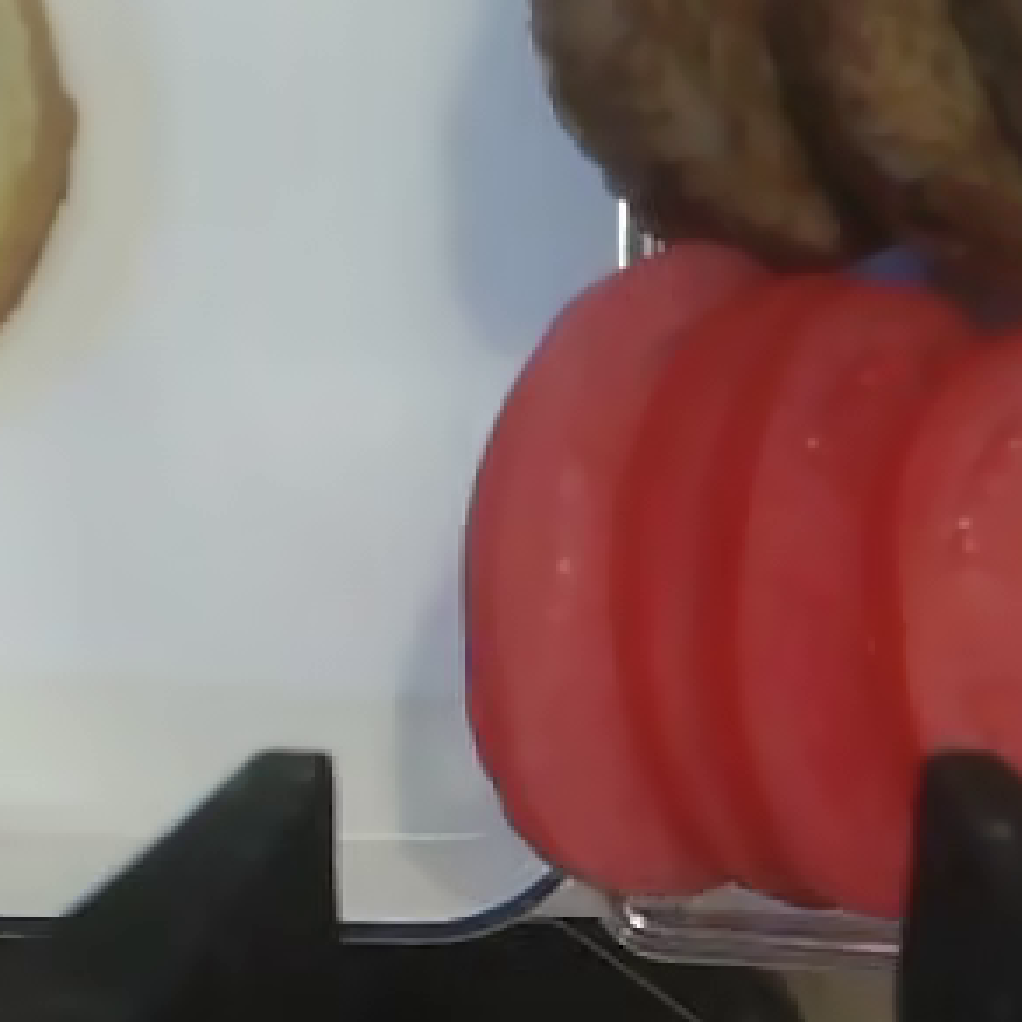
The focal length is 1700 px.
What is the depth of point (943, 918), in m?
0.109
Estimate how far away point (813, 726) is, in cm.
21.0
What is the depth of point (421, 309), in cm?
27.0
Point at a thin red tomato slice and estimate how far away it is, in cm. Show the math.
Position in the image: (817, 677)
Endpoints: (792, 875), (871, 282)
Span in the image = sqrt((871 - 792)^2 + (875 - 282)^2) = 598 px
Actual span: about 7.6 cm
Depth = focal length * actual span / span in the image = 1700 * 7.6 / 598 = 21.6 cm
